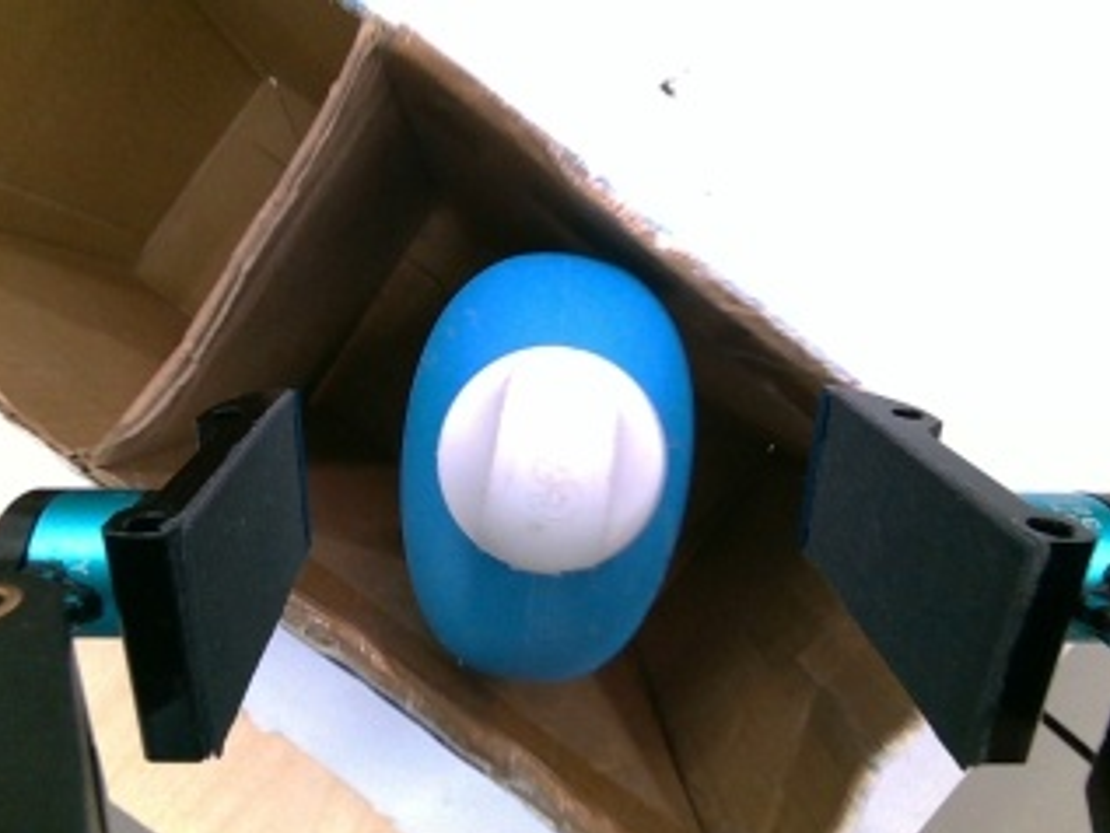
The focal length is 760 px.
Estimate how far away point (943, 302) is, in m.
0.292
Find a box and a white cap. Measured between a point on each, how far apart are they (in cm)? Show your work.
Box: at (166, 201), depth ≈ 29.4 cm
White cap: at (547, 439), depth ≈ 10.3 cm
Difference across the image ≈ 16.0 cm
Depth difference = 29.4 - 10.3 = 19.1 cm
Total distance = sqrt(difference across the image^2 + depth difference^2) = sqrt(16.0^2 + 19.1^2) = 24.9 cm
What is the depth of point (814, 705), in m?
0.166
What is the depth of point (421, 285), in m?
0.295
